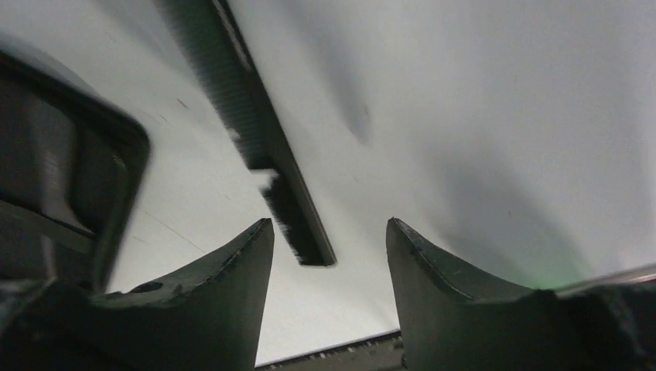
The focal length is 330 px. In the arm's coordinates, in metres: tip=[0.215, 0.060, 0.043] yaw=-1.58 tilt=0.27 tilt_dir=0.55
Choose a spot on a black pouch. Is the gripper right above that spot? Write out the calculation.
Black pouch: at (73, 146)
Where the gripper would land: (338, 181)
Gap right in the picture ≈ -0.132 m
Gap up in the picture ≈ 0.019 m
Picture right, in the arm's axes = (cos(yaw), sin(yaw)) = (cos(-1.58), sin(-1.58)) = (-0.009, -1.000)
Picture up, in the arm's axes = (-sin(yaw), cos(yaw)) = (1.000, -0.009)
Move = gap right × picture right + gap up × picture up = -0.132 × (-0.009, -1.000) + 0.019 × (1.000, -0.009) = (0.020, 0.132) m
Target = tip + move = (0.215, 0.060) + (0.020, 0.132) = (0.235, 0.192) m
Length of the move = √(0.020² + 0.132²) = 0.134 m
Lined up (within 0.02 m)? 0.134 ≥ 0.02, so no
